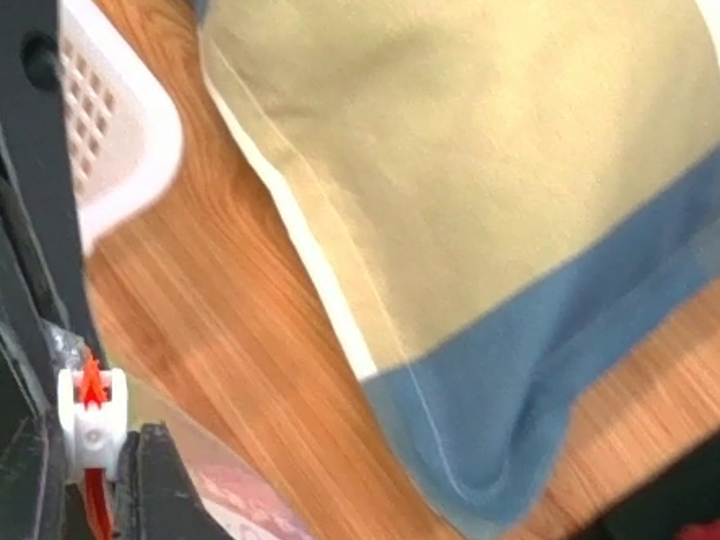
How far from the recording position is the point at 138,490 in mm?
111

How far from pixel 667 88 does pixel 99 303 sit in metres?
0.246

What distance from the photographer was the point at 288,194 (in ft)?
1.543

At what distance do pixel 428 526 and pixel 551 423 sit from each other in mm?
82

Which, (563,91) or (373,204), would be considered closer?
(563,91)

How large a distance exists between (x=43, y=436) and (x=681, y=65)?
0.352 m

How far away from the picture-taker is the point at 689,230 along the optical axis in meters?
0.475

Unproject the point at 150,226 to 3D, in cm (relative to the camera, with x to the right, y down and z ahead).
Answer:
(-10.1, -2.1, 50.1)

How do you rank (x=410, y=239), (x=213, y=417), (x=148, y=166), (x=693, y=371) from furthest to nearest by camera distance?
(x=693, y=371), (x=213, y=417), (x=410, y=239), (x=148, y=166)

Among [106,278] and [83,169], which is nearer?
[83,169]

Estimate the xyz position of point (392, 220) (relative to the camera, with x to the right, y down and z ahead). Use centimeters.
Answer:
(1.0, -2.0, 44.2)

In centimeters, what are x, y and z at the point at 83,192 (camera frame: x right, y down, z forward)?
(-12.1, -3.4, 45.1)

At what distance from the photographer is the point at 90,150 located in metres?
0.440

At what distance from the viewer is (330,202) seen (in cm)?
46.3

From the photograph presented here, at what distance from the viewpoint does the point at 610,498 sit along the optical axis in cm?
49.9

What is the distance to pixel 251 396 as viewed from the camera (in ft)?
1.560

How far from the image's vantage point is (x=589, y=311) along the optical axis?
1.441 ft

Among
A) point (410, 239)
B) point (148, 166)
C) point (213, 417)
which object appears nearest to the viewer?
point (148, 166)

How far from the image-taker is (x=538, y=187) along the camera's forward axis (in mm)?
414

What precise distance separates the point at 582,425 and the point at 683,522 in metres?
0.059

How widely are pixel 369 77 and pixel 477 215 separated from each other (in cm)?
7.3

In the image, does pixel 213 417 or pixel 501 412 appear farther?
pixel 213 417

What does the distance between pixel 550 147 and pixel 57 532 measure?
1.109 feet
